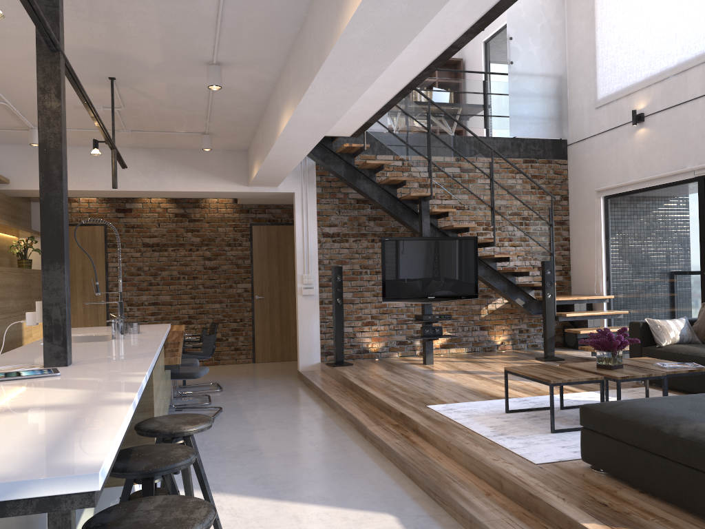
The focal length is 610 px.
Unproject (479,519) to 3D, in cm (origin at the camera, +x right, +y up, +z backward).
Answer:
(61, -117, -292)

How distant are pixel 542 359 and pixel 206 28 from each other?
542 cm

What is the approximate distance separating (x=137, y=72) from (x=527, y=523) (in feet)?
13.3

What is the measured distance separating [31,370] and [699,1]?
7101 millimetres

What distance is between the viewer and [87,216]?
871 cm

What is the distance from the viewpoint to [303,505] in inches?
135

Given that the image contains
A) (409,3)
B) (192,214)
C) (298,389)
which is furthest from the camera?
(192,214)

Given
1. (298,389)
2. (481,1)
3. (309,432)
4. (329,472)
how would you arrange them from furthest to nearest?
(298,389) → (309,432) → (329,472) → (481,1)

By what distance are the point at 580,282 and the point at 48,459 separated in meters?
8.16

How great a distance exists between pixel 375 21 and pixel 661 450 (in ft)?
7.61

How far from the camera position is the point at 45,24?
2.45 meters

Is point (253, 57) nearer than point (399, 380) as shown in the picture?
Yes

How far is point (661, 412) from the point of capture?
295cm

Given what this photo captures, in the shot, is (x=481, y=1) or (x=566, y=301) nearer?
(x=481, y=1)

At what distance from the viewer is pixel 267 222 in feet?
30.7

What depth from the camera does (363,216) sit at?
7.93m

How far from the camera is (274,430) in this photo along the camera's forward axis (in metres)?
5.12

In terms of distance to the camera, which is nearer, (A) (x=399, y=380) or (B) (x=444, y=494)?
(B) (x=444, y=494)

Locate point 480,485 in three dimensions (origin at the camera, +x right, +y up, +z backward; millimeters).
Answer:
(709, -1170, -3370)

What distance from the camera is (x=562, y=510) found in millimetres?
2736

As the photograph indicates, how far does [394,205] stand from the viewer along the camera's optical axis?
755 centimetres

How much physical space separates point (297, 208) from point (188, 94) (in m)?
2.70

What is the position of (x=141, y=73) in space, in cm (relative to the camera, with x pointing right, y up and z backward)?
(-161, 153, -465)
